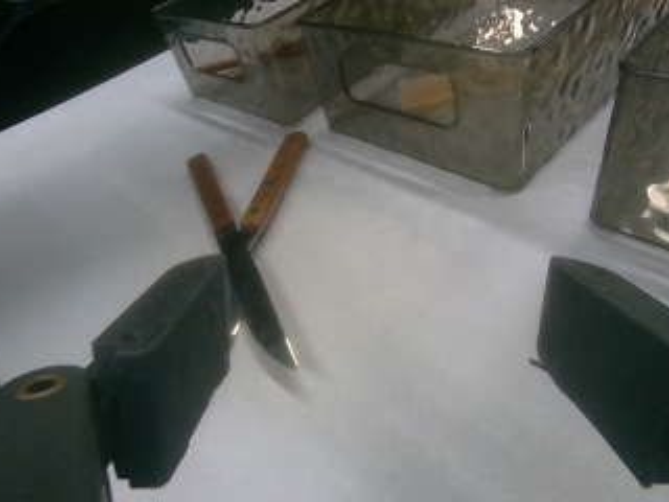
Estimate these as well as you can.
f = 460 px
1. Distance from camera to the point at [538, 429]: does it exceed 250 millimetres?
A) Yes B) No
B
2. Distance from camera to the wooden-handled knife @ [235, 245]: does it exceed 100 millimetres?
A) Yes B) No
A
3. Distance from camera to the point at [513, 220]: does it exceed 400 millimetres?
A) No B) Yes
A
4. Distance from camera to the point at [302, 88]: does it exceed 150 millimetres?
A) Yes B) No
A
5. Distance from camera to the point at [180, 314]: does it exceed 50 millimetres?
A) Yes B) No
A
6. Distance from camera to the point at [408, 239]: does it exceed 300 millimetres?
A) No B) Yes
A
